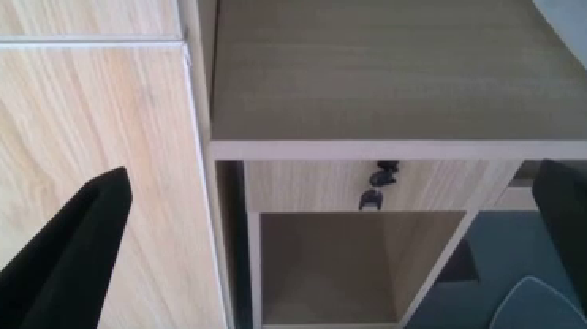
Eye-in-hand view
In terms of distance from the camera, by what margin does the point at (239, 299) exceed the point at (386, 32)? 0.376 meters
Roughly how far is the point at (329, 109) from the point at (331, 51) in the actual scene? 0.086 meters
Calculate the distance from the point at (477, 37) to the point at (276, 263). 0.622 meters
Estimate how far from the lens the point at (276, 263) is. 1.055 meters
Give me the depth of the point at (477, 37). 0.600 meters
